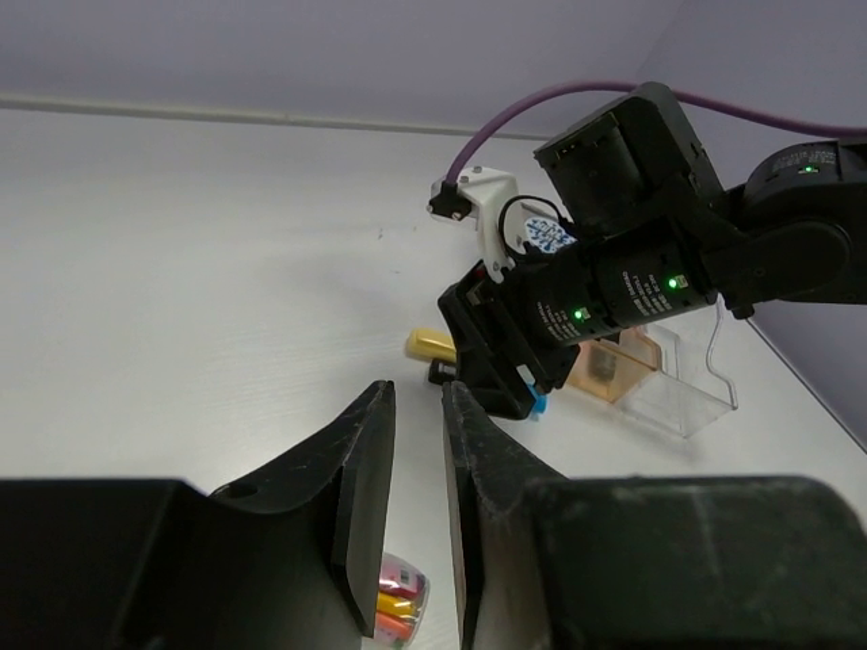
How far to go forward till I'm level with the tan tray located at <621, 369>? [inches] 7.4 in
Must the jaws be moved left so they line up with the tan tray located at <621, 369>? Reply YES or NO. NO
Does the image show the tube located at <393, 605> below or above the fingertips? below
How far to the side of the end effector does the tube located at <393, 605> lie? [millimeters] 18 mm left
